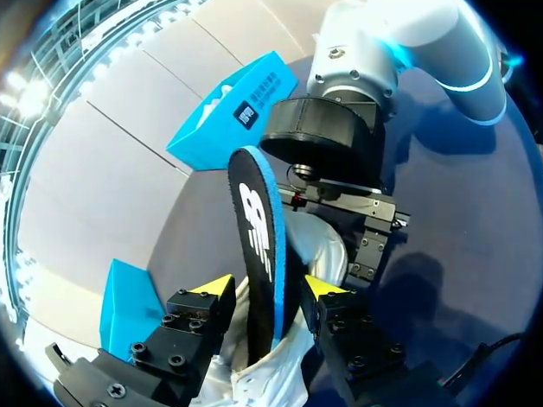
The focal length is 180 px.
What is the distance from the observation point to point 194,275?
333 mm

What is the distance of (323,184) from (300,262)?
0.07 m

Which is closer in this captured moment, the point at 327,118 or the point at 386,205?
the point at 327,118

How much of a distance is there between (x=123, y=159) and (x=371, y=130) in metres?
1.70

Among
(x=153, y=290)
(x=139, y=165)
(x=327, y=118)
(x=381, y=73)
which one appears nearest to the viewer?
(x=327, y=118)

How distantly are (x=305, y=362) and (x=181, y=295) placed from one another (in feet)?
0.56

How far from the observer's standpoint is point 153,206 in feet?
4.60

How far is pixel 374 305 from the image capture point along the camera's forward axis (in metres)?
0.14

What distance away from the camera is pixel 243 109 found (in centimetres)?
37.3

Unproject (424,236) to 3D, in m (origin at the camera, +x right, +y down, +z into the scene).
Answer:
(0.162, 0.034, 0.141)

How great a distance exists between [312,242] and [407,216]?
0.07m

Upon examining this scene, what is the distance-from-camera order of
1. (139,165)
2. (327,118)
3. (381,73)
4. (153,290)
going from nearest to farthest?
(327,118)
(381,73)
(153,290)
(139,165)

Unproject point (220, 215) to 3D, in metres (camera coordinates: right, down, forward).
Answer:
(-0.106, 0.025, 0.374)

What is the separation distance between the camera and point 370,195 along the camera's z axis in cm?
11.7

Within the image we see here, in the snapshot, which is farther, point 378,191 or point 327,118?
point 378,191

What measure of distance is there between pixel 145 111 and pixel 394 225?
183.6 centimetres

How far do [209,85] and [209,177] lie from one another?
175.1 cm

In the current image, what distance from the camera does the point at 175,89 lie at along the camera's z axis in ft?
4.50

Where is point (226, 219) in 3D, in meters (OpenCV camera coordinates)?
(-0.090, 0.033, 0.355)

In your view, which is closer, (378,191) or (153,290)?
(378,191)

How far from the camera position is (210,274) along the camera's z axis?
307 mm

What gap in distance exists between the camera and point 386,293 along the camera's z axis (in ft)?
0.47

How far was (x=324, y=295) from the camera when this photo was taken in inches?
3.16
